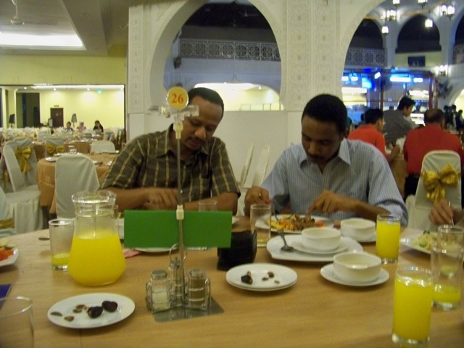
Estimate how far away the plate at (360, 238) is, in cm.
152.4
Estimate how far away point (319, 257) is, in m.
1.25
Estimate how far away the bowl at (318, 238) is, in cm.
133.2
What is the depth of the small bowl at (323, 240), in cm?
133.2
